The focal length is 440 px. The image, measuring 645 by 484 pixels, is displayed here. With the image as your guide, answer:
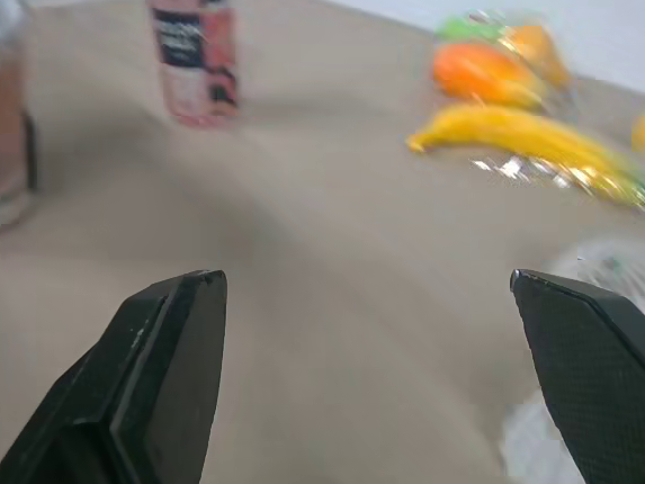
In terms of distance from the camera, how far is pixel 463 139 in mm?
385

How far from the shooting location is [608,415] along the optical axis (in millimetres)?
68

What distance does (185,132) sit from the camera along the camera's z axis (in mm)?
378

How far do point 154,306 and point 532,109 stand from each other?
0.451m

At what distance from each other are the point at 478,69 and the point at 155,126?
0.312 m

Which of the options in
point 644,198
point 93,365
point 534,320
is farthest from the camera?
point 644,198

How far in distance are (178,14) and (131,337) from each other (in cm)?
32.0

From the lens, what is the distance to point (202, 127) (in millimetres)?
384

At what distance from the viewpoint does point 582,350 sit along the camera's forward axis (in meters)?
0.075

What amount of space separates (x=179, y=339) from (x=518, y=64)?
46.7cm

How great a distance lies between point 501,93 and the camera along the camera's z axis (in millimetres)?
424

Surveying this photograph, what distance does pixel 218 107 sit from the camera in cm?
37.1

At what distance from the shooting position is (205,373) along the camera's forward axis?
8.1 centimetres

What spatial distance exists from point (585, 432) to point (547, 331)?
2.0 cm

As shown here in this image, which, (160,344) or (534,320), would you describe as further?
(534,320)

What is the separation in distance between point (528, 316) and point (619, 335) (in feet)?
0.096

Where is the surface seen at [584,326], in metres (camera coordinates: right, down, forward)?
(0.045, 0.015, 0.075)

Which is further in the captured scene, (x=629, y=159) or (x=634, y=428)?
(x=629, y=159)

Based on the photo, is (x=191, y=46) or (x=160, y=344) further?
(x=191, y=46)

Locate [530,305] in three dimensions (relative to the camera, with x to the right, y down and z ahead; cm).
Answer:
(4.6, 1.4, 9.5)

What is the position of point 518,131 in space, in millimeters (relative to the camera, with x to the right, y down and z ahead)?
(166, -94, 369)

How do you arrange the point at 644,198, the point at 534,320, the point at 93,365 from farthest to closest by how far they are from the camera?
the point at 644,198, the point at 534,320, the point at 93,365

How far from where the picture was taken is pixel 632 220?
32.7cm
